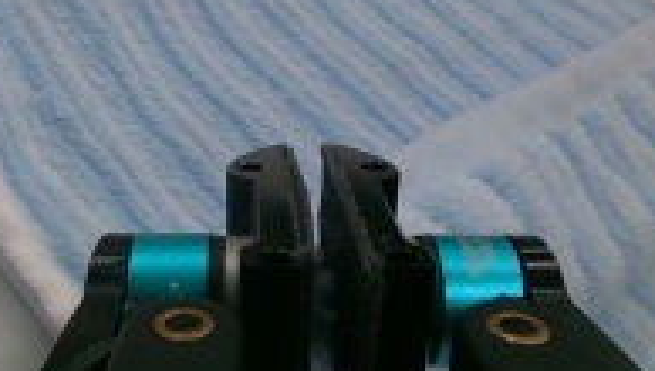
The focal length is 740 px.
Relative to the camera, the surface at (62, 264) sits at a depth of 13.3 cm.
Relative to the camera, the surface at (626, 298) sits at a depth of 19.6 cm.
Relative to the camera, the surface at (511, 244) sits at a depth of 8.9 cm.
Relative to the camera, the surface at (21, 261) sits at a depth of 13.3 cm.
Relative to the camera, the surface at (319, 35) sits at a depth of 22.0 cm.
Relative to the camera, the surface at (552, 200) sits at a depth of 17.7 cm.
